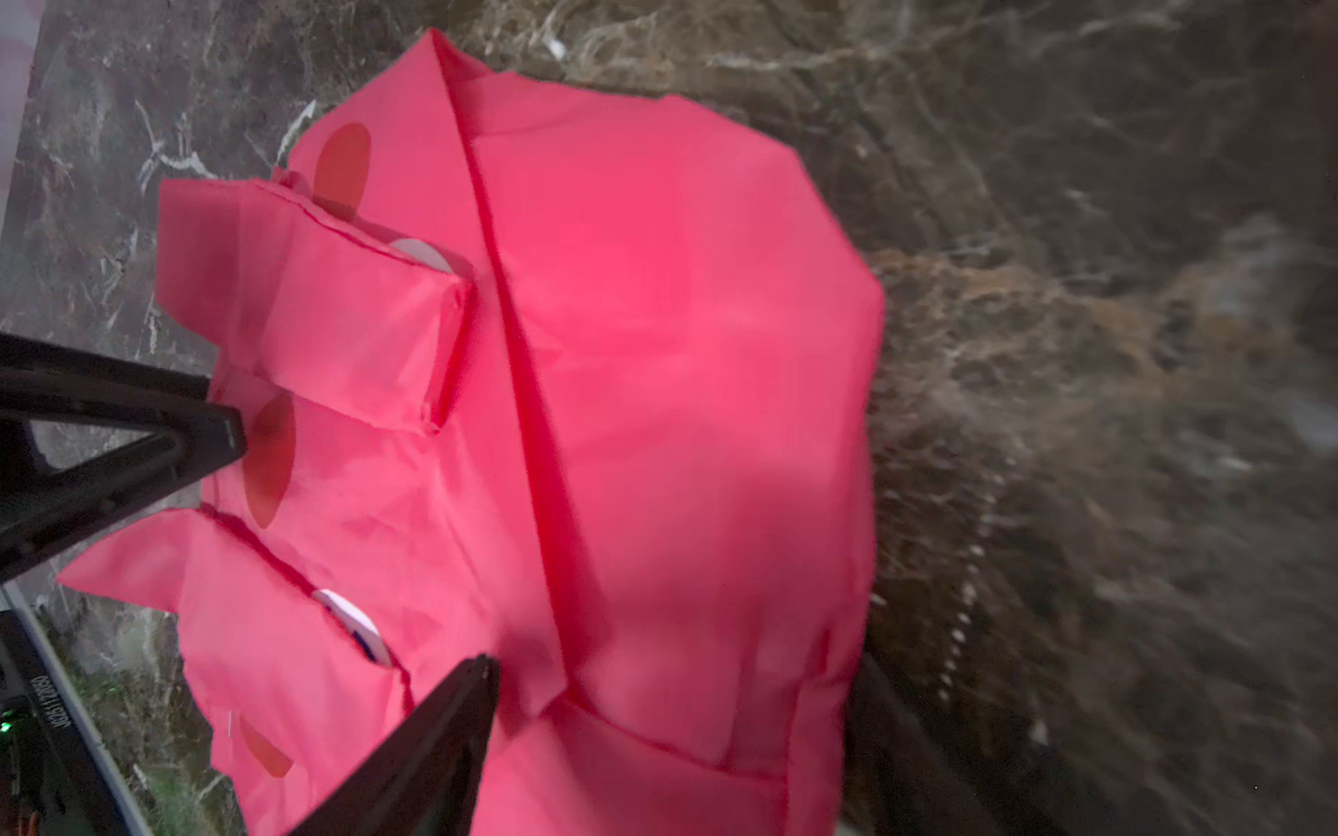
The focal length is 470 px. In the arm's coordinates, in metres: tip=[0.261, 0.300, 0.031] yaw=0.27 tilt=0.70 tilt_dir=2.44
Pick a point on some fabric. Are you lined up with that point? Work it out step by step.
Fabric: at (653, 364)
Spot straight below the gripper: (671, 680)
Error right in the picture ≈ -0.005 m
Error up in the picture ≈ 0.062 m
Picture right, in the arm's axes = (cos(yaw), sin(yaw)) = (cos(0.27), sin(0.27)) = (0.964, 0.267)
Picture up, in the arm's axes = (-sin(yaw), cos(yaw)) = (-0.267, 0.964)
Move = error right × picture right + error up × picture up = -0.005 × (0.964, 0.267) + 0.062 × (-0.267, 0.964) = (-0.021, 0.058) m
New position = tip + move = (0.261, 0.300) + (-0.021, 0.058) = (0.240, 0.358) m
Length of the move = √((-0.021)² + 0.058²) = 0.062 m
Lined up (within 0.02 m)? 0.062 ≥ 0.02, so no
